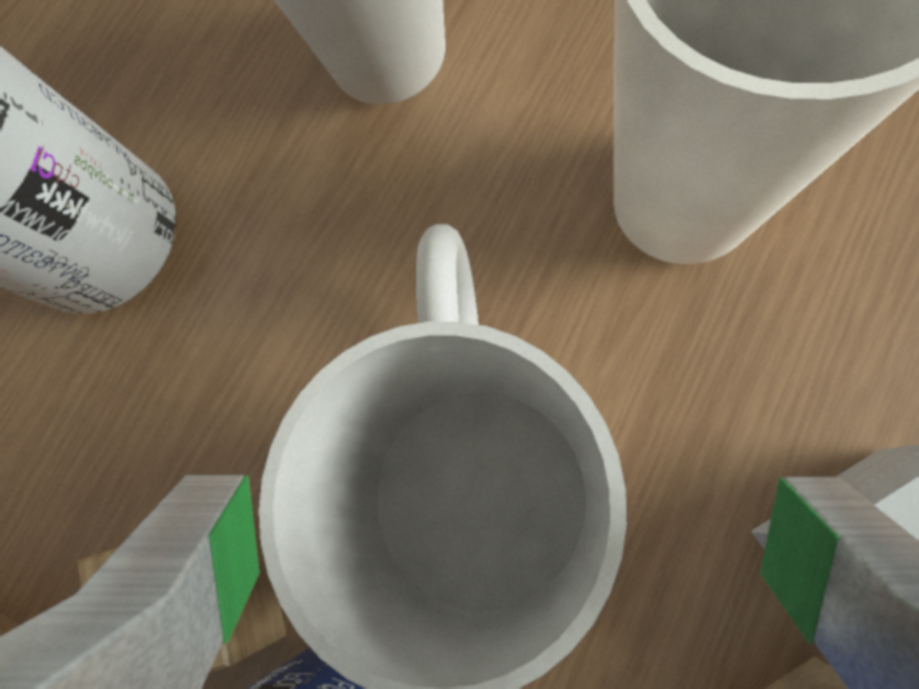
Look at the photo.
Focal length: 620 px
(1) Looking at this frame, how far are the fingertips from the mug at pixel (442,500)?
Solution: 107 millimetres
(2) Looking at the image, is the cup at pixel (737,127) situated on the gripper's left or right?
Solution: right
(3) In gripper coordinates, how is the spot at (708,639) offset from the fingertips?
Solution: 67 millimetres to the right; 85 millimetres down; 63 millimetres forward
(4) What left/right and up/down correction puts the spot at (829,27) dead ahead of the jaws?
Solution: 87 millimetres to the right; 85 millimetres up
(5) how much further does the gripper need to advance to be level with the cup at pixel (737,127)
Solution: 43 millimetres
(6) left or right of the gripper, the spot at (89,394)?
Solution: left
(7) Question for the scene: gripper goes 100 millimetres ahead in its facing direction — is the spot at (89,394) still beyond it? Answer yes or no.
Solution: yes
